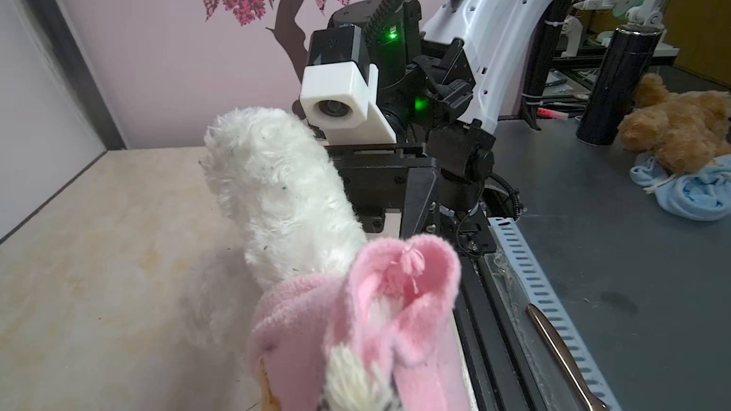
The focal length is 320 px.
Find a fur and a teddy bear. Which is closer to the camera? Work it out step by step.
Fur: pixel (274, 182), depth ≈ 11.5 cm
Teddy bear: pixel (674, 125), depth ≈ 53.7 cm
Depths: 11.5 < 53.7
Closer: fur
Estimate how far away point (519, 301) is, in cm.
39.2
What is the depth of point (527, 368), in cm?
33.3
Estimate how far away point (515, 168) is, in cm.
61.3
